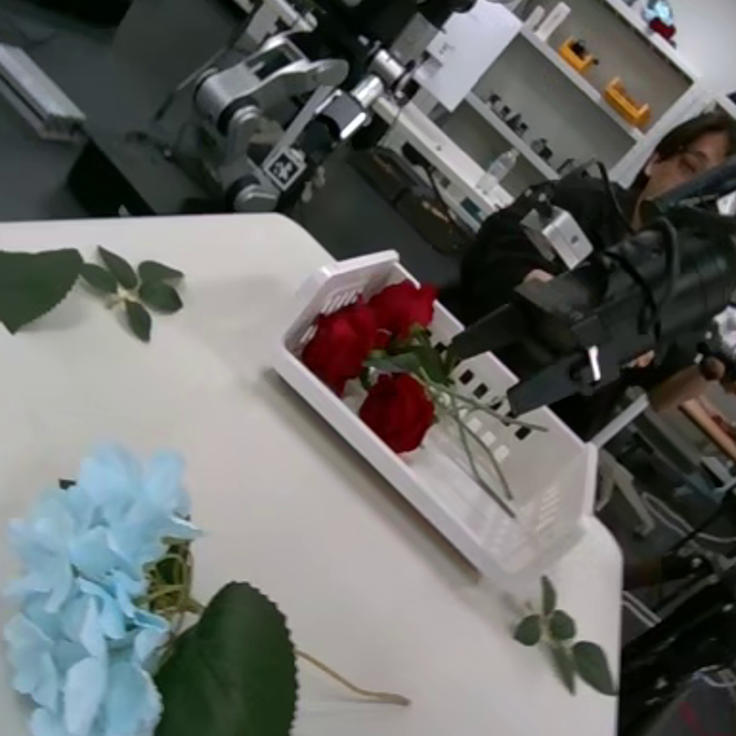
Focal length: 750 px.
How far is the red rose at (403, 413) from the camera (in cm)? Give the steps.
Physical span ≈ 7.1 cm
Edges: (375, 386), (424, 434)
Apparent span = √((424 − 375)² + (434 − 386)²) = 69 px
Distance from the camera = focal length × physical span ÷ apparent span = 750 × 7.1 ÷ 69 = 77.2 cm
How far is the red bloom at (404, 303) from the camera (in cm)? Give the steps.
Physical span ≈ 5.2 cm
Edges: (396, 286), (415, 325)
Apparent span = √((415 − 396)² + (325 − 286)²) = 43 px
Distance from the camera = focal length × physical span ÷ apparent span = 750 × 5.2 ÷ 43 = 90.7 cm
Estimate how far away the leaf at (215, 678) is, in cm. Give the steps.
Physical span ≈ 6.6 cm
Edges: (161, 668), (294, 694)
Apparent span = √((294 − 161)² + (694 − 668)²) = 136 px
Distance from the camera = focal length × physical span ÷ apparent span = 750 × 6.6 ÷ 136 = 36.4 cm
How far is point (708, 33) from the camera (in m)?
5.135
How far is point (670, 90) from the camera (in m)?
5.222
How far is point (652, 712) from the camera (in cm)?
111.7
